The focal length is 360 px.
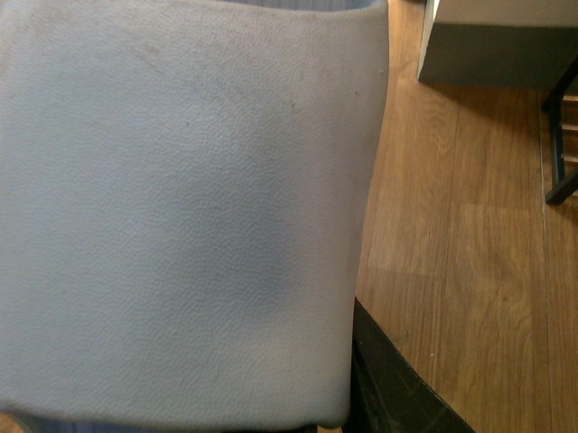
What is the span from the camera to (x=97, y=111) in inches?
2.42

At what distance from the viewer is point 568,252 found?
487mm

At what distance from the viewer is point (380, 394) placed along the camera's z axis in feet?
0.20

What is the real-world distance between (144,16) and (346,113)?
0.04 meters

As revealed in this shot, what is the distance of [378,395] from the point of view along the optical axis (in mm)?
61

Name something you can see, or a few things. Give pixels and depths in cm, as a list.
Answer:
- pale blue slide sandal [180,207]: 6.0 cm

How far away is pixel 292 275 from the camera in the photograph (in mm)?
64

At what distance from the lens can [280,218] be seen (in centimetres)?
6.3

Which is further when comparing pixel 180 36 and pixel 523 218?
pixel 523 218

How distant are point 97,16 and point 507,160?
2.046 ft

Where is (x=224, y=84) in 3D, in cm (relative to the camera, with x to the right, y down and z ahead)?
(-1.1, -2.3, 6.1)

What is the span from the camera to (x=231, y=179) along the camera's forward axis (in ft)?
0.20

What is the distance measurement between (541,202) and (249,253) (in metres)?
0.60

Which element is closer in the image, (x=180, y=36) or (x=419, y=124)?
(x=180, y=36)

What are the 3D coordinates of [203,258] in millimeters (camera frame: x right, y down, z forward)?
(-14, 6, 60)

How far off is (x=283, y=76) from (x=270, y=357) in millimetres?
49

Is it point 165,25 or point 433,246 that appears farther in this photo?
point 433,246

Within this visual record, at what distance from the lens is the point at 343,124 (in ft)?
0.22
